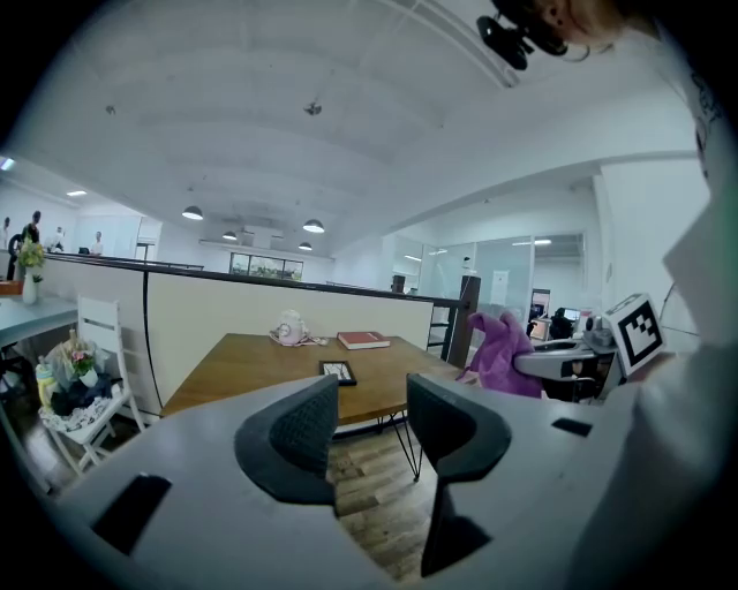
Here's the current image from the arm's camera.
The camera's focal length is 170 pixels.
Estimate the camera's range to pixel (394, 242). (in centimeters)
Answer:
382.3 centimeters.
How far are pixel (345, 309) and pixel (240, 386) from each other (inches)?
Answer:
25.7 inches.
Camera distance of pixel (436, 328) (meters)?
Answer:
1.462 meters.
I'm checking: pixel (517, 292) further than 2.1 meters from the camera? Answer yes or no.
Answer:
Yes.
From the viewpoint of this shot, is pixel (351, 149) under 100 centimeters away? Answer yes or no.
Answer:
No.
